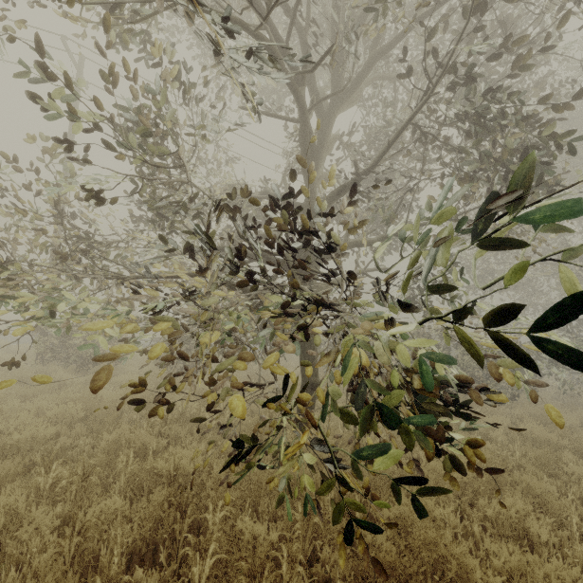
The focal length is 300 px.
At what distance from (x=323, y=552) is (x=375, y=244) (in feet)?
11.3

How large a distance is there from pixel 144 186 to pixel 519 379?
562 cm

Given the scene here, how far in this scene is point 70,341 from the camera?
10.8 meters

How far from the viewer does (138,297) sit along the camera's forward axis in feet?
9.13

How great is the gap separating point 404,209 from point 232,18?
7868 mm

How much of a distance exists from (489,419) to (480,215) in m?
9.91

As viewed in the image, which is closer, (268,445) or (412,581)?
(268,445)

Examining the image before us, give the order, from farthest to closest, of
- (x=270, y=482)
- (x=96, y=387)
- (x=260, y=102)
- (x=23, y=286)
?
(x=23, y=286) → (x=260, y=102) → (x=270, y=482) → (x=96, y=387)

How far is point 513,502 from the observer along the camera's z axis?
15.5 ft

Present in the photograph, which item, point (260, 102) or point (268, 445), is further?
point (260, 102)

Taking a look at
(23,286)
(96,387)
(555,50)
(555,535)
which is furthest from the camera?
(555,50)

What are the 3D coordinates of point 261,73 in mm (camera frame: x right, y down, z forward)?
(-252, -1827, 2520)

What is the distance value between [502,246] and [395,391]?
101 centimetres

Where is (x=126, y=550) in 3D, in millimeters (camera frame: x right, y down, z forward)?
(-1741, 2733, 3255)

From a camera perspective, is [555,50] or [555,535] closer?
[555,535]

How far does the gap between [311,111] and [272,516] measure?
6960 millimetres

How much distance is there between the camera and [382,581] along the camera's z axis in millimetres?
2893

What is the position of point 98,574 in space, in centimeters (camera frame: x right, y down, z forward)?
(-187, 274, 299)

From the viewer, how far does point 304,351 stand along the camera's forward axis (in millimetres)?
6744

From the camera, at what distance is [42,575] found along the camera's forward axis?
8.29 feet

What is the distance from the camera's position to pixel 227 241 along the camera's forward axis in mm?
8890

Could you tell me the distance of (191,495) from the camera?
12.0 feet

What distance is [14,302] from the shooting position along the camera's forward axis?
3.93 meters
